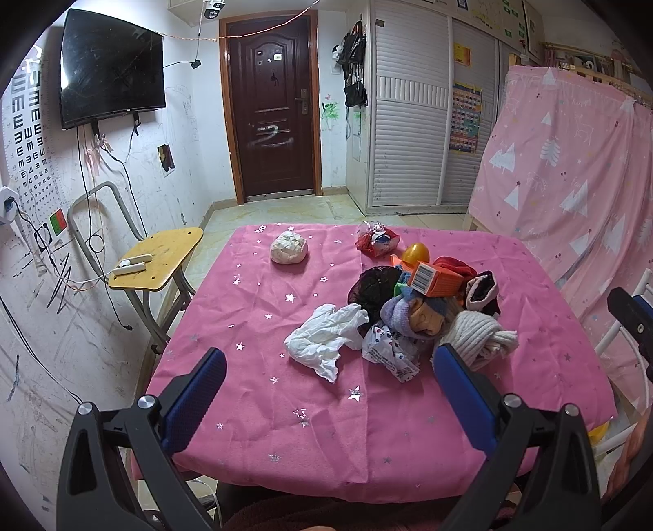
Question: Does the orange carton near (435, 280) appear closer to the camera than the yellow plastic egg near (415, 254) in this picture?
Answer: yes

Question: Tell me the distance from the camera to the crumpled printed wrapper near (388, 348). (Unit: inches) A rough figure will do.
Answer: about 8 in

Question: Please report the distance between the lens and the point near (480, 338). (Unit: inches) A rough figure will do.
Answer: about 7 in

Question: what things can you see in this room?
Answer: there's a pink star-patterned cloth with a pile of bundled fabric and crumpled items on it, a wall-mounted tv, a folding chair, a brown door, white louvered cabinet doors and a pink curtain with white trees.

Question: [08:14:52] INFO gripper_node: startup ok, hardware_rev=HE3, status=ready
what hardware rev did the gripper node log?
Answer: it logged hardware rev HE3.

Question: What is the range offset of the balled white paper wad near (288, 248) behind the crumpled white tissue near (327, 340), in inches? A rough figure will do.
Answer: about 4 in

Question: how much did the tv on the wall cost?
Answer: i can't tell what it cost from a photo.

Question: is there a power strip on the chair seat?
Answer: yes, a white power strip is sitting on the chair seat.

